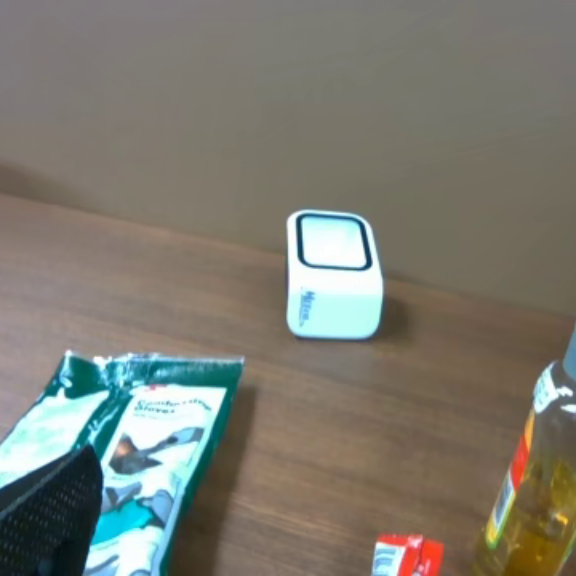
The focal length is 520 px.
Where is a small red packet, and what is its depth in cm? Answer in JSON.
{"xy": [408, 554], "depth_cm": 25.0}
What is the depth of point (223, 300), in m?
0.534
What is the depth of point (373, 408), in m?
0.409
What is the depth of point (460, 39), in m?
0.516
